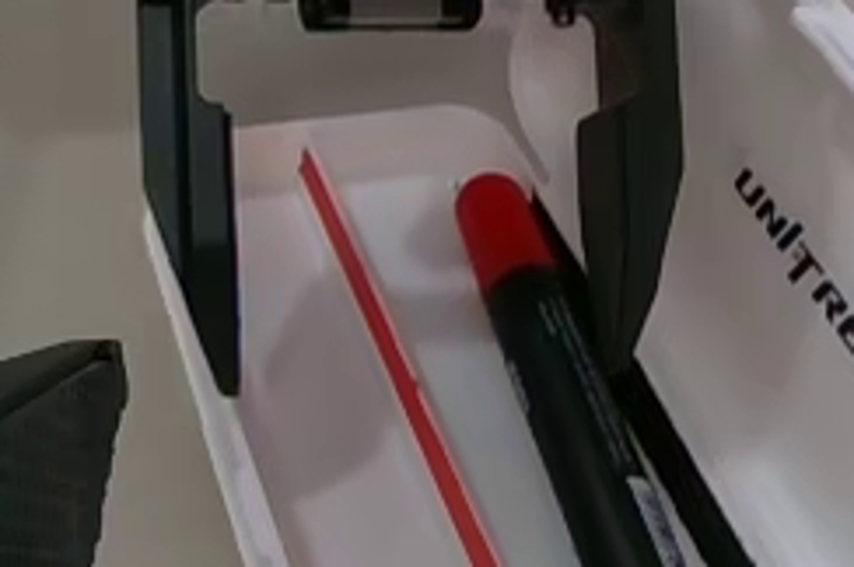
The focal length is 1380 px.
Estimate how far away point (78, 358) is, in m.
0.095
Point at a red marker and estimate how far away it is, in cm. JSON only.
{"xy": [579, 435], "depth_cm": 26.8}
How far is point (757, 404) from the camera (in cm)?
26.5
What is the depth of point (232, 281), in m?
0.244
